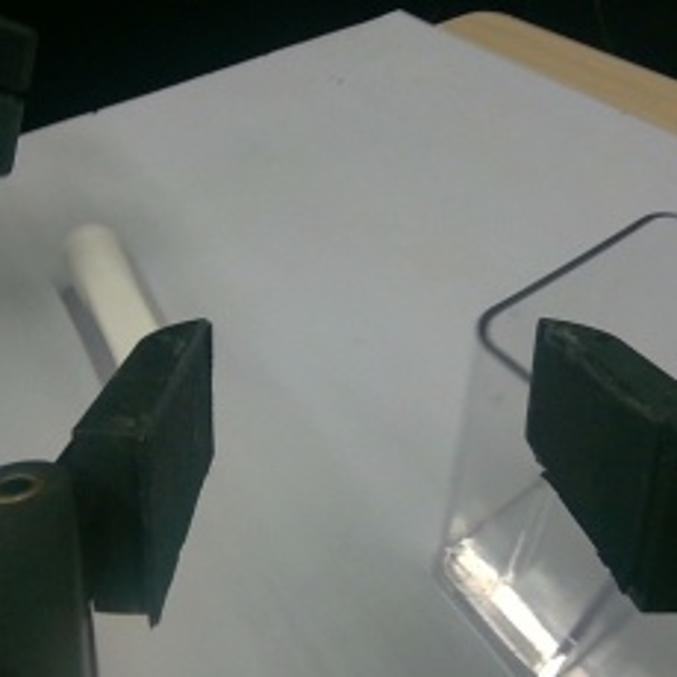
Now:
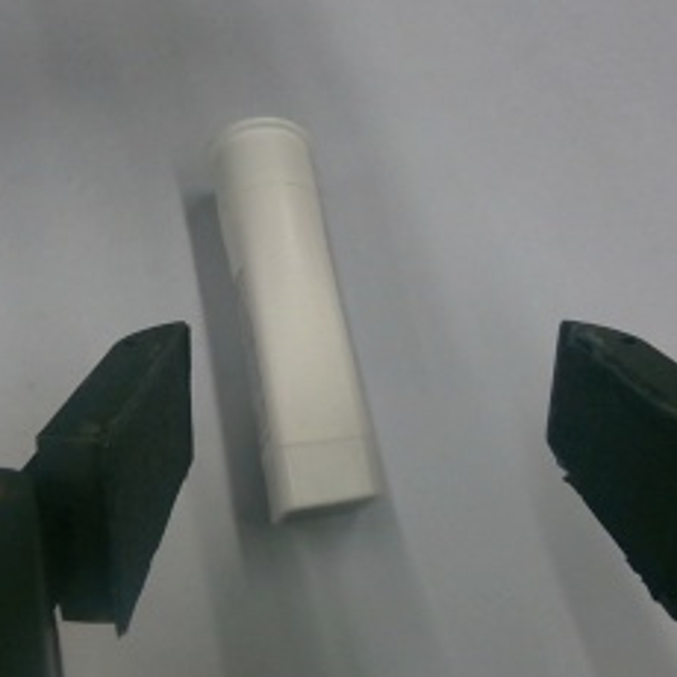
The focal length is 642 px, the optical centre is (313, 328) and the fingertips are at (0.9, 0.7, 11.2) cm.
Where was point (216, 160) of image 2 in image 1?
[65, 255]
